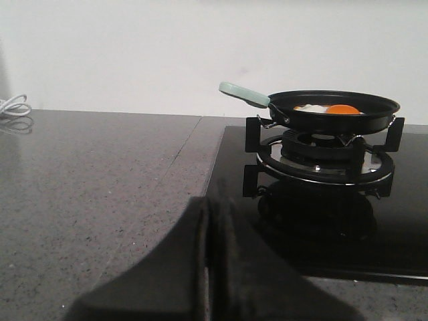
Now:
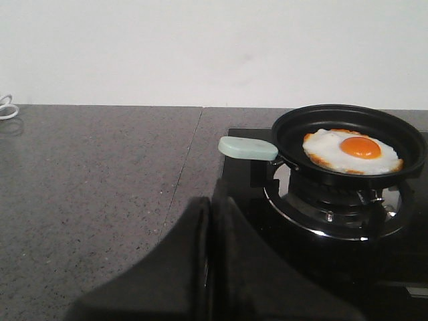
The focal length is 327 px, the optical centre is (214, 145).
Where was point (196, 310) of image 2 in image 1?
on the gripper
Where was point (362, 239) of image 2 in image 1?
[347, 184]
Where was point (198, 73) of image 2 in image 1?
[199, 83]
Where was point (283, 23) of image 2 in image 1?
[274, 40]
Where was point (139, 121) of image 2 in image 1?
[142, 122]
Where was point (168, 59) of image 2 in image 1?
[173, 70]
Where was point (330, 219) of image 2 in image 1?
[317, 170]
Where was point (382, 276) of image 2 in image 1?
[366, 205]
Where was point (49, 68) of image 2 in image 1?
[64, 76]
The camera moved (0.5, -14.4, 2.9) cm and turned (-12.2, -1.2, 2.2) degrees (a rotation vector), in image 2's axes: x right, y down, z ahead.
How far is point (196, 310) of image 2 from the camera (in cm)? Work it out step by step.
Same point in image 1: it moves with the camera, so can't triangulate
Estimated depth ≈ 6.0 cm
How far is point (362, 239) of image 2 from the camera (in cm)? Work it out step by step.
Same point in image 1: (347, 184)
Lens distortion: small
Corrected for the turn = (347, 184) rotated by (12.2, 1.2, -2.2) degrees = (355, 109)
Disparity in y = 109 - 239 = -130 px
Pixels from centre = 109 - 145 = -36 px
Depth = (focal length × move down - pixels from centre × move ahead) / disparity = (327 × (-14.4) - (-36) × 2.9) / (-130) = (-4708.8 - (-104.4)) / (-130) = -4604.4 / (-130) = 35.4 cm
